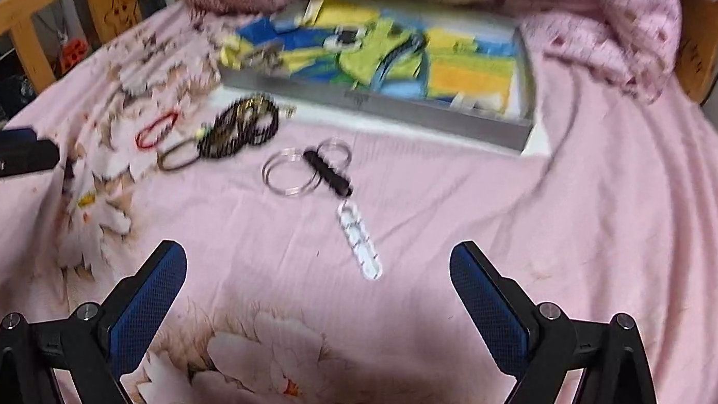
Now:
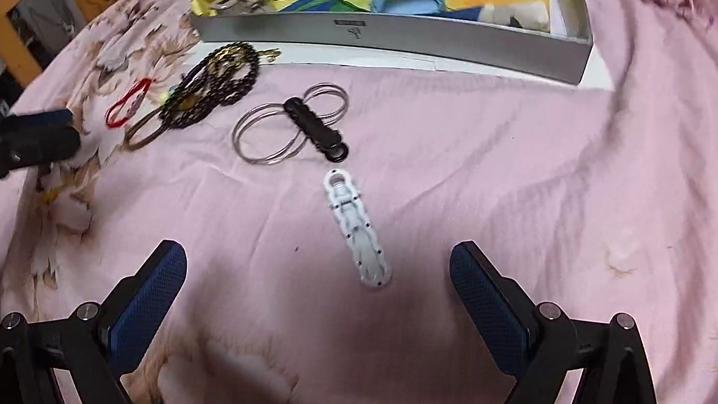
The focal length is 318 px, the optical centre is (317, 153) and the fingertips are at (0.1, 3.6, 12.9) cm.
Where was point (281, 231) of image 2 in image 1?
[305, 240]
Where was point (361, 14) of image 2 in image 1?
[364, 92]
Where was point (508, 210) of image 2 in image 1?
[460, 234]
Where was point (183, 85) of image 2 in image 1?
[217, 124]
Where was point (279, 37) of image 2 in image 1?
[294, 94]
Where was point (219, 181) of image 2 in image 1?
[253, 204]
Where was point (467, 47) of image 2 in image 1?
[440, 122]
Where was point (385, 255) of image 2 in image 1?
[379, 259]
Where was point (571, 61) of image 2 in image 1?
[516, 137]
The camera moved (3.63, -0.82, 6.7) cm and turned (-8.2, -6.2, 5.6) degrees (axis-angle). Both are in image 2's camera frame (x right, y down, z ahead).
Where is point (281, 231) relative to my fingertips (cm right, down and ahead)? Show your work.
Match in image 1: (305, 240)
Lens distortion: small
Corrected for the turn = (305, 240) rotated by (8.2, 6.2, -5.6) degrees = (345, 192)
Shift in x = 345 - 281 = 64 px
Pixels from centre = 345 - 317 = 28 px
Depth = (focal length * move right - pixels from centre * move ahead) / shift = (318 * 3.63 - 28 * 6.7) / 64 = (1154.34 - 187.6) / 64 = 966.74 / 64 = 15.1 cm
Right of the camera = (x - centre x) * depth / focal length = (281 - 317) * 15.1 / 318 = -1.7 cm
Down from the camera = (y - centre y) * depth / focal length = (231 - 153) * 15.1 / 318 = 3.7 cm
From the fingertips = (right, down, depth) - fingertips = (-1.7, 3.7, 15.1) - (0.1, 3.6, 12.9) = (-1.8, 0.1, 2.2) cm
Between the fingers? no
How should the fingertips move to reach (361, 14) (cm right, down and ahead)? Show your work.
Match in image 1: (364, 92)
Lens distortion: too large to triangulate
Estimated depth ~ 19.5 cm
Right of the camera ~ 2.9 cm
Down from the camera ~ -9.2 cm
From the fingertips = (right, down, depth) - fingertips = (2.9, -9.2, 19.5) - (0.1, 3.6, 12.9) = (2.8, -12.8, 6.6) cm
Between the fingers? no
